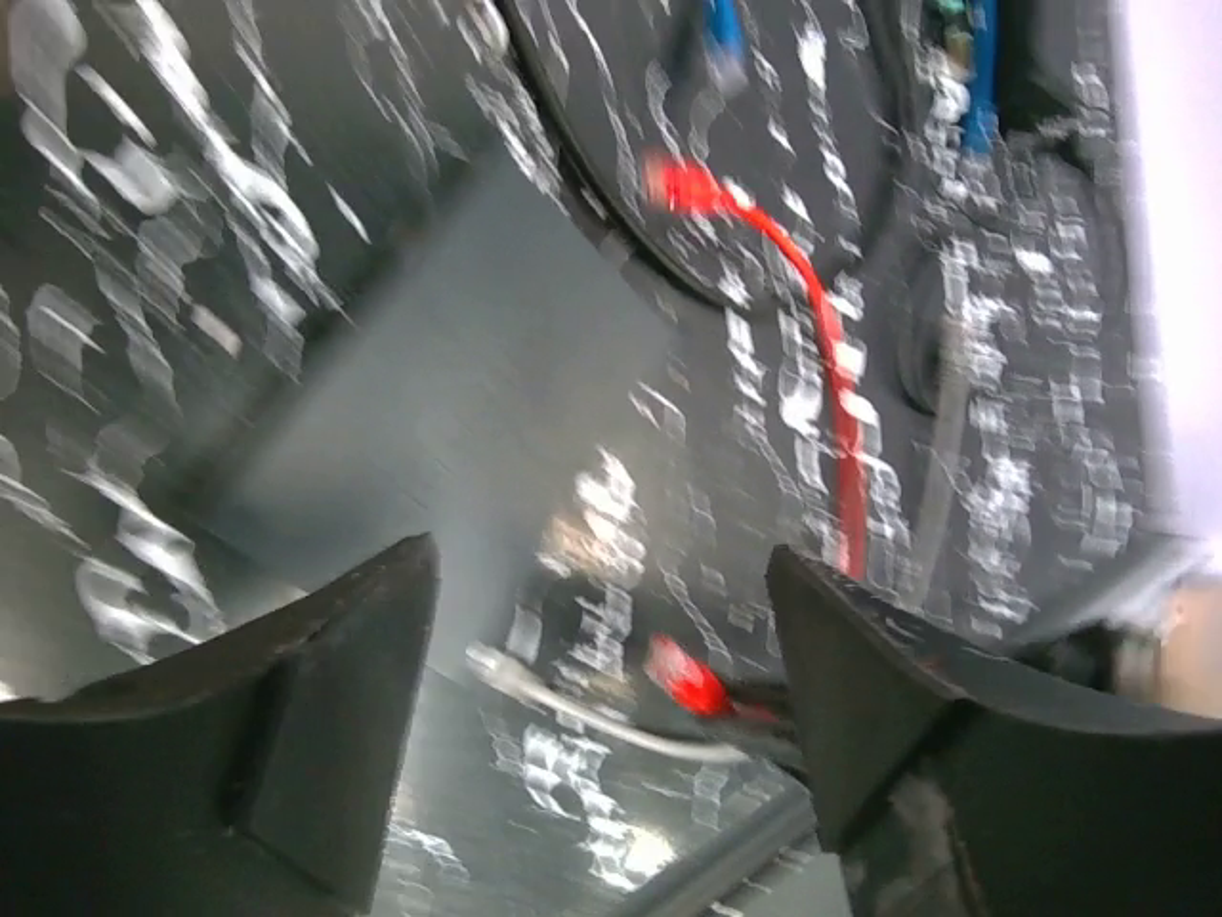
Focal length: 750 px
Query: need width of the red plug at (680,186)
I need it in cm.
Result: 2.3 centimetres.
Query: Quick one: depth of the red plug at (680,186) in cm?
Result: 33.6 centimetres.
